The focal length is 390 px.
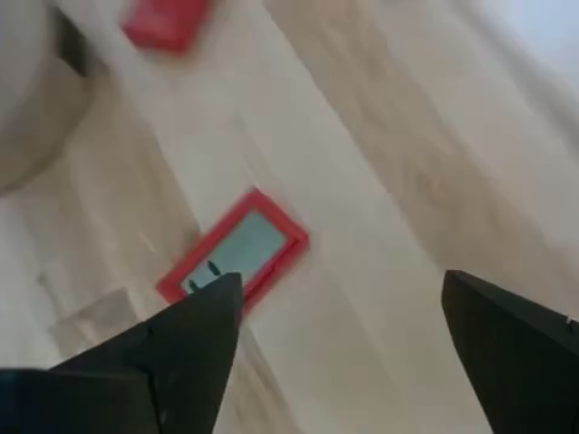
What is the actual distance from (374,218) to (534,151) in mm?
90

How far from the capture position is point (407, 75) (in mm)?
209

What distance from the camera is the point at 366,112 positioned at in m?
0.21

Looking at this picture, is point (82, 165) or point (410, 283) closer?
point (410, 283)

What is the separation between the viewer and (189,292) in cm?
18.8

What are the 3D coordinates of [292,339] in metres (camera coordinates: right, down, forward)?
(0.002, 0.056, 0.177)

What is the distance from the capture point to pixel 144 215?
202 millimetres

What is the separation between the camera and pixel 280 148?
205 millimetres

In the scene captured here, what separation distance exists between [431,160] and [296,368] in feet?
0.39

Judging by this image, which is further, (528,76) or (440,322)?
(528,76)

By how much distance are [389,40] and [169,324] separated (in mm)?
202

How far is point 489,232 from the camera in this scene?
18.1 cm

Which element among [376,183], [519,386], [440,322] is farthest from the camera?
[376,183]

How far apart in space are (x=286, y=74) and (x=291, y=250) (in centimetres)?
9.9

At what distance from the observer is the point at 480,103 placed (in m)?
0.20

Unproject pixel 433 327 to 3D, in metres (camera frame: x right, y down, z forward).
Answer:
(0.065, 0.050, 0.172)

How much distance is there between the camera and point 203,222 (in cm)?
19.8

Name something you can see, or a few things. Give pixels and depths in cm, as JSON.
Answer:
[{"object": "grey screen", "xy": [235, 252], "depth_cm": 18.9}]
